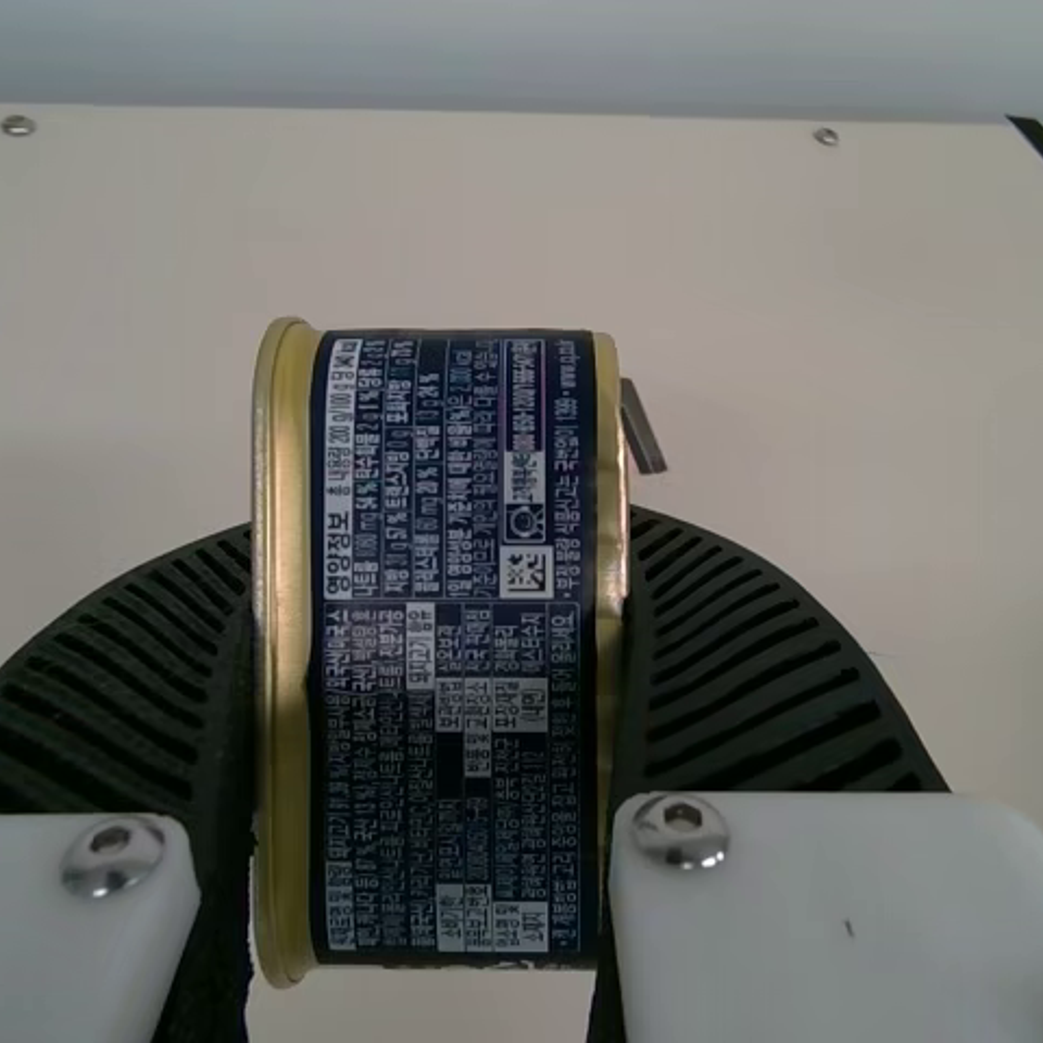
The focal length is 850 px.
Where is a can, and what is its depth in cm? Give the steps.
Position in the image: (440, 468)
Edges: (439, 330), (442, 962)
Span in pixels = sqrt((442 - 439)**2 + (962 - 330)**2) = 632 px
Physical span ~ 7.9 cm
Depth = focal length * physical span / span in pixels = 850 * 7.9 / 632 = 10.6 cm
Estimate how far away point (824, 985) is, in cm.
5.6
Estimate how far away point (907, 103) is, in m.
0.568
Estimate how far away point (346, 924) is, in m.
0.103
